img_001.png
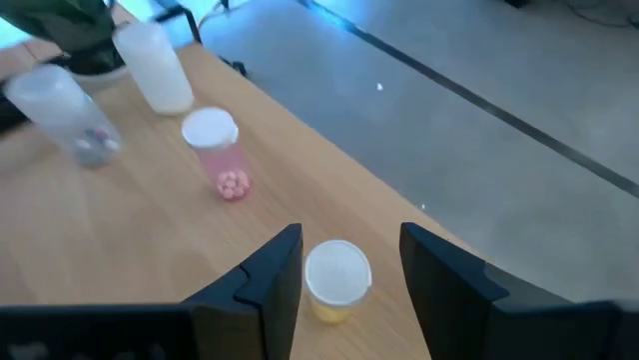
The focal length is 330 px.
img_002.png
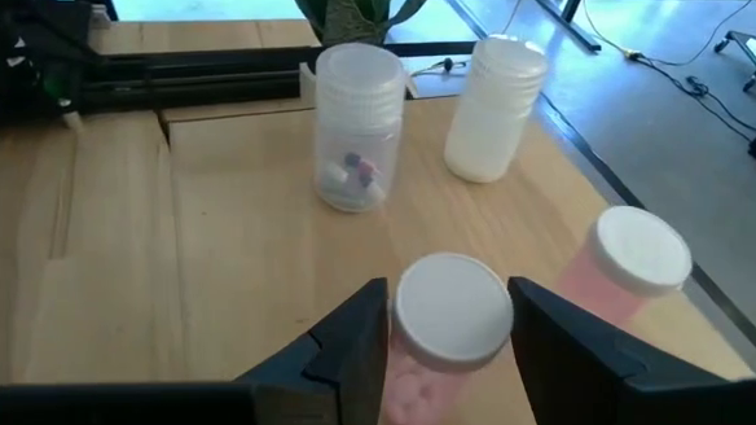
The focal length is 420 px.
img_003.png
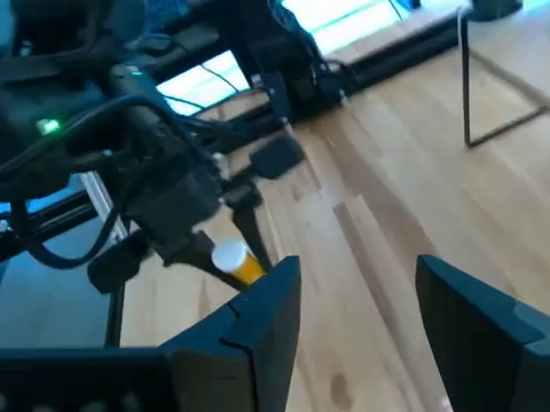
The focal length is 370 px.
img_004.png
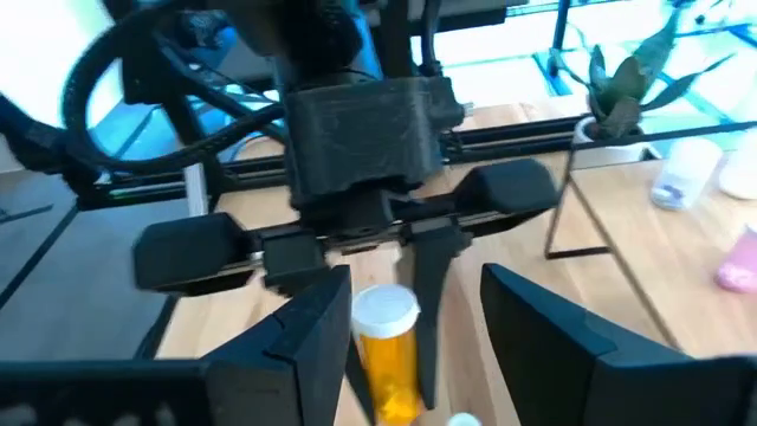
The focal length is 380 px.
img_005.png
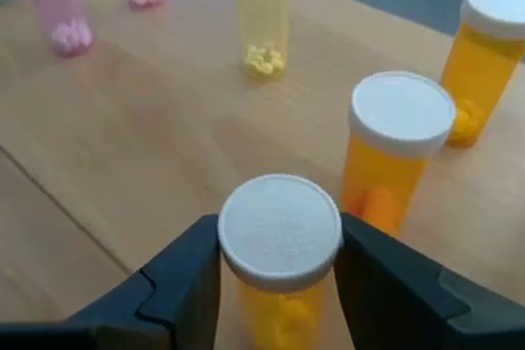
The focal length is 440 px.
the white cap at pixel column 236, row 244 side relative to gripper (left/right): left
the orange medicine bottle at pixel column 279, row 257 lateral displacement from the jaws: left 3 millimetres
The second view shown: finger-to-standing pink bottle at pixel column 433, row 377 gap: 24 millimetres
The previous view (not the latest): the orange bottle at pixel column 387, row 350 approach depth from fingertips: 36 millimetres
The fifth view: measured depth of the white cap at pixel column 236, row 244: 89 millimetres
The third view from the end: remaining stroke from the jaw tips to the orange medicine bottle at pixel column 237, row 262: 148 millimetres
